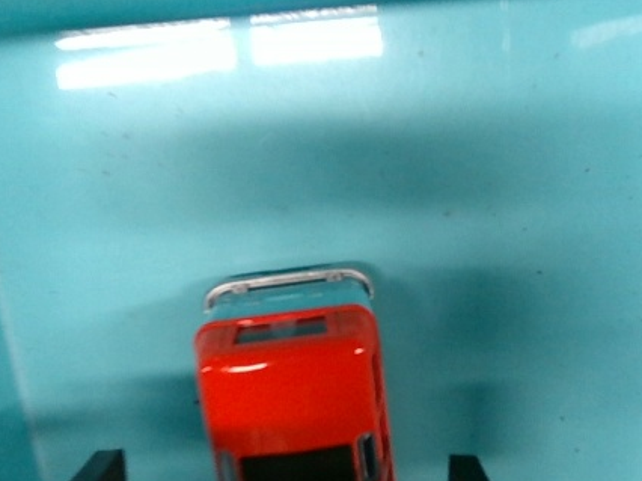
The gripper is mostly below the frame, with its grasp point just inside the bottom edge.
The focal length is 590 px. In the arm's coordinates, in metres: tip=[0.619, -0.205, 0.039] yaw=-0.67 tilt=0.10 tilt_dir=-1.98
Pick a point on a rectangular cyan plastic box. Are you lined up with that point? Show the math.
Rectangular cyan plastic box: pixel (526, 107)
Where the gripper would land: (292, 472)
Offset right in the image: about 0.071 m
Offset up in the image: about 0.099 m
Image right, in the arm's axes = (cos(yaw), sin(yaw)) = (cos(-0.67), sin(-0.67)) = (0.784, -0.621)
Image up, in the arm's axes = (-sin(yaw), cos(yaw)) = (0.621, 0.784)
Move = offset right * image right + offset up * image up = 0.071 * (0.784, -0.621) + 0.099 * (0.621, 0.784) = (0.117, 0.034) m
New position = tip + move = (0.619, -0.205) + (0.117, 0.034) = (0.736, -0.171) m
Length of the move = sqrt(0.117^2 + 0.034^2) = 0.122 m
Lined up (within 0.02 m)? 0.122 >= 0.02, so no
